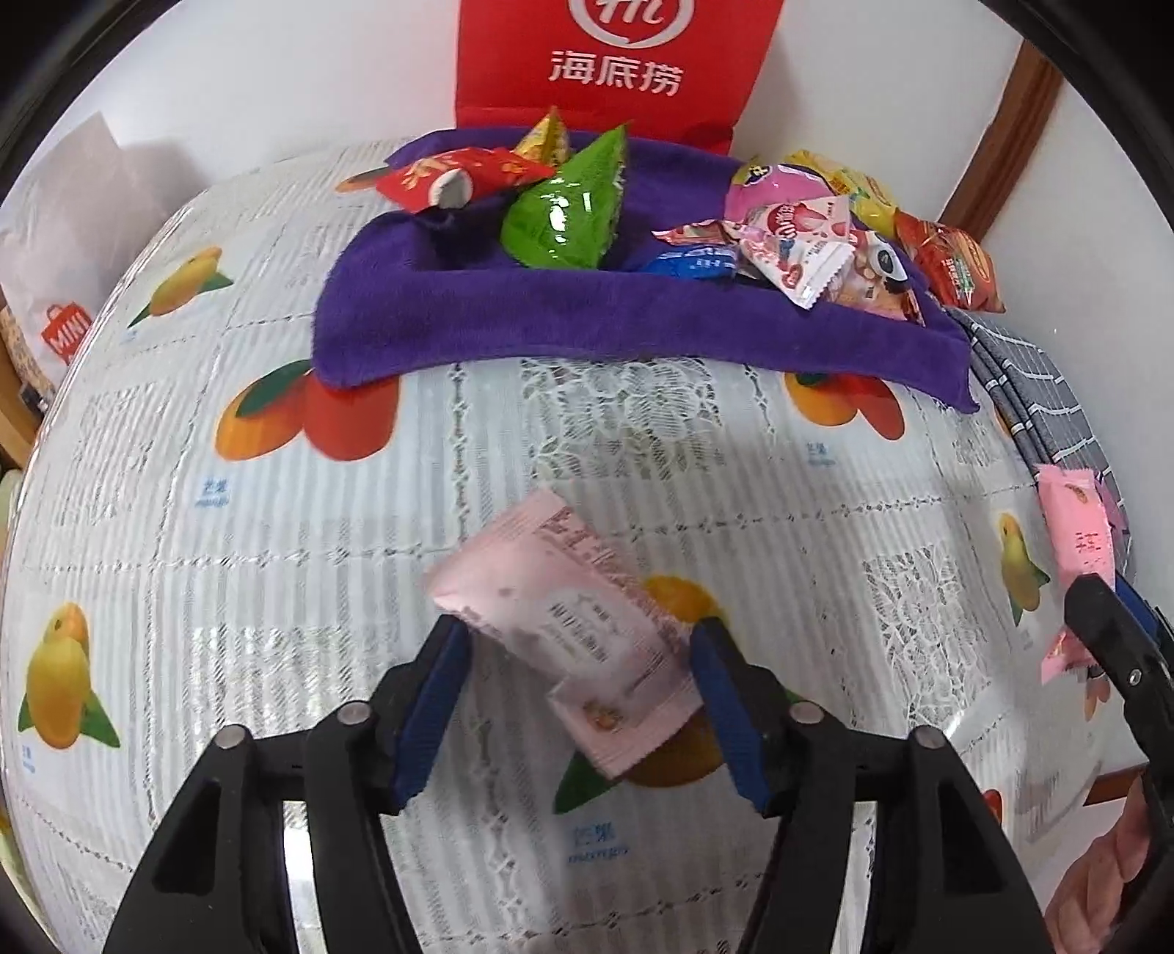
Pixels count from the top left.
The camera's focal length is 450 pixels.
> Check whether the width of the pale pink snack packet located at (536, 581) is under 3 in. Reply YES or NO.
YES.
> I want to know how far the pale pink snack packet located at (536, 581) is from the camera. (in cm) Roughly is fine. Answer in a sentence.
The camera sees the pale pink snack packet located at (536, 581) at a depth of 11 cm.
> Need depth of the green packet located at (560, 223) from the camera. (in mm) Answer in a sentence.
Relative to the camera, the green packet located at (560, 223) sits at a depth of 172 mm.
